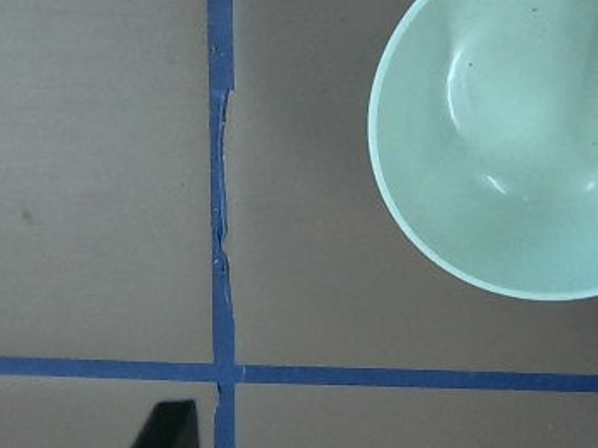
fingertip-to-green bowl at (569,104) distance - 18.1 cm
